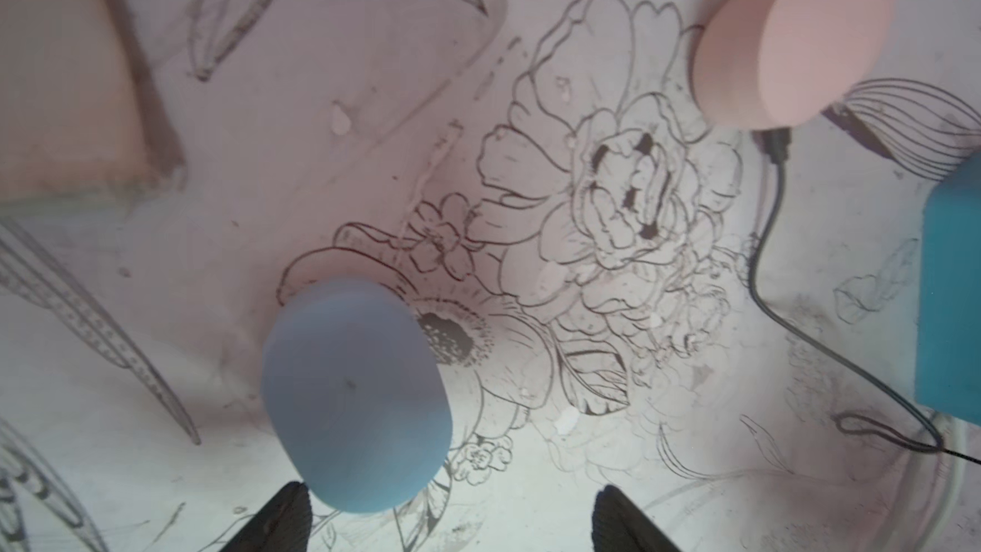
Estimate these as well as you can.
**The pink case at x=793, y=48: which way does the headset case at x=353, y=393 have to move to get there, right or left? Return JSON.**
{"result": "right"}

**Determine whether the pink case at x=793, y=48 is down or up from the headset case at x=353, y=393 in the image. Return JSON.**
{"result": "up"}

